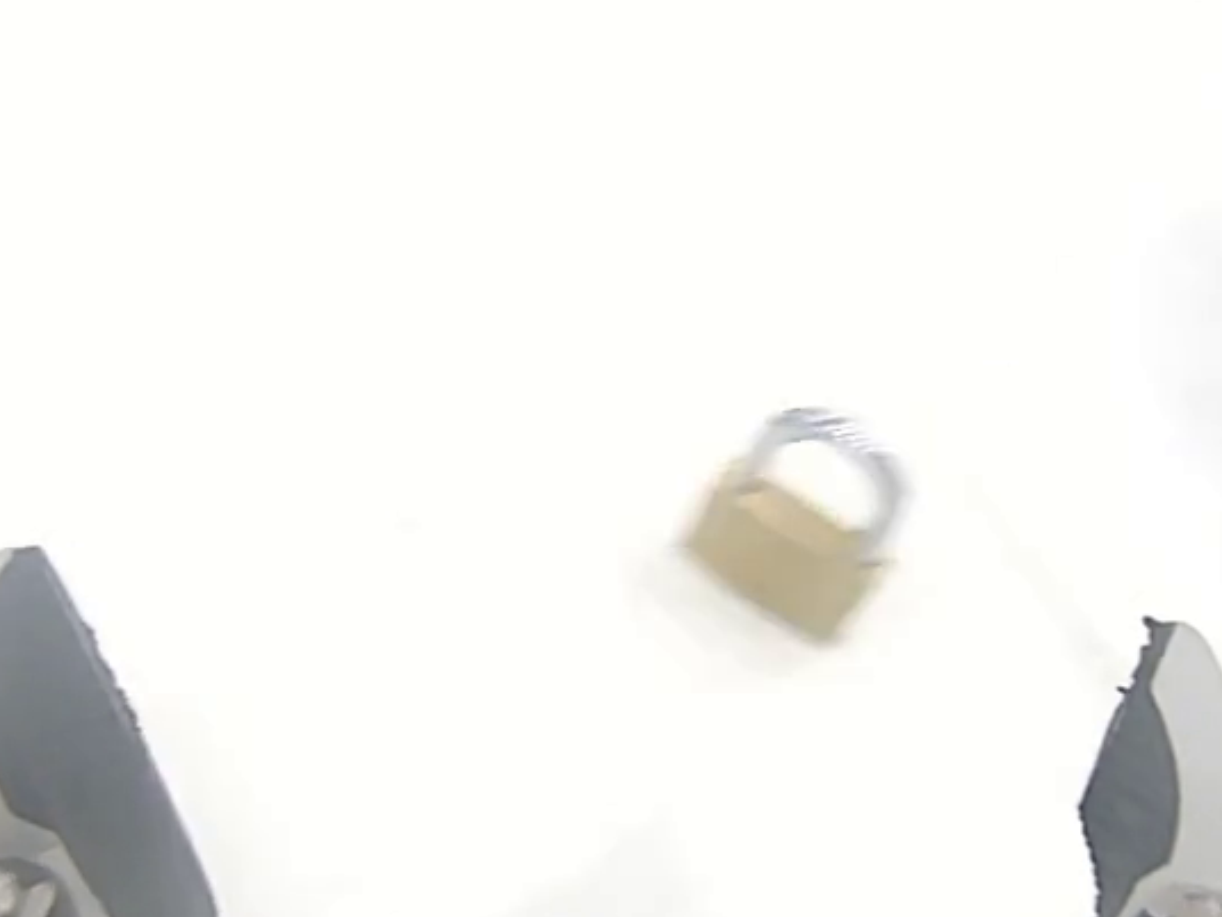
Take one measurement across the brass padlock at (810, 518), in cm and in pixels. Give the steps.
Actual size ≈ 4.2 cm
Opposite edges: (727, 463), (883, 567)
Size in the image = √((883 − 727)² + (567 − 463)²) = 187 px
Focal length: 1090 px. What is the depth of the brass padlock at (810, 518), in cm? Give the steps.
Distance from the camera = focal length × actual size / size in the image = 1090 × 4.2 / 187 = 24.5 cm
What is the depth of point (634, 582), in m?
0.266
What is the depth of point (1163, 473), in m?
0.315
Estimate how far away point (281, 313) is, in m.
0.285
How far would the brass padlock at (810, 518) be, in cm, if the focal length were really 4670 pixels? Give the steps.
Distance from the camera = focal length × actual size / size in the image = 4670 × 4.2 / 187 = 104.9 cm
